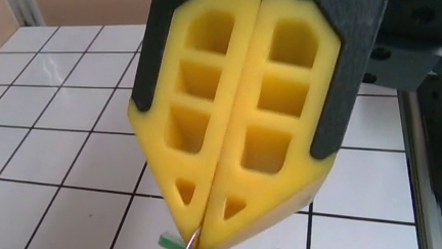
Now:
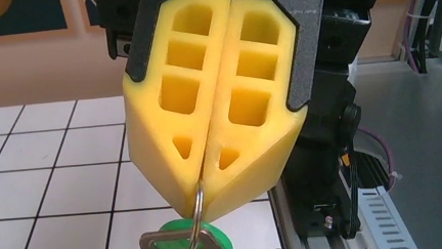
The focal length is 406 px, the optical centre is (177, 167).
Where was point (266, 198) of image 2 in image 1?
[402, 151]
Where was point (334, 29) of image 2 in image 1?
moved
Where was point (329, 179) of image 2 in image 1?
out of view
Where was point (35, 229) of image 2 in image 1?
hidden
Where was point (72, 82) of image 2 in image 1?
hidden
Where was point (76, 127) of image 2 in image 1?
hidden
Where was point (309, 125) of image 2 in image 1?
out of view
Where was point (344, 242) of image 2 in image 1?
out of view
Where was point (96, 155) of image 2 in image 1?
hidden
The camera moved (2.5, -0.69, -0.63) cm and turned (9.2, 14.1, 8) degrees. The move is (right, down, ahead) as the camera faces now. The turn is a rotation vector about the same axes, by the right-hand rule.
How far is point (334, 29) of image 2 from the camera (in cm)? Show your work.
In image 1: it moved, so can't triangulate
Depth ≈ 14.7 cm
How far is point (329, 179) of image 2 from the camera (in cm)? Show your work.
In image 1: out of view, so can't triangulate
Depth ≈ 47.8 cm
